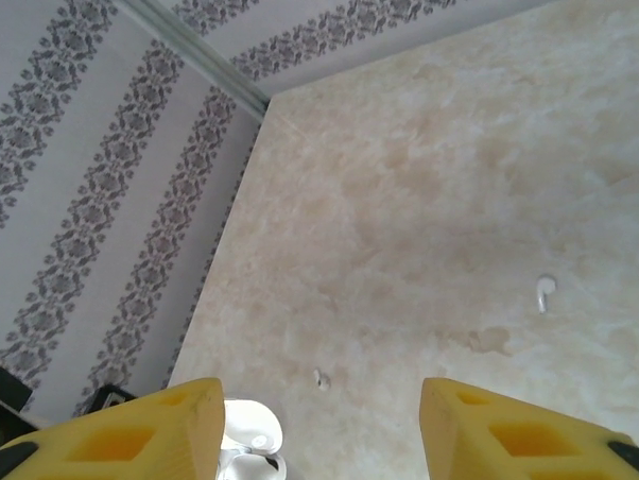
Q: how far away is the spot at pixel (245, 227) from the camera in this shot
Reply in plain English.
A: 74.6 centimetres or so.
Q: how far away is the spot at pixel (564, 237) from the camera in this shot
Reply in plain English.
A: 39.7 centimetres.
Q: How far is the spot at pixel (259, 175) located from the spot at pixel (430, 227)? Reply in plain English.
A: Somewhere around 39.2 centimetres.
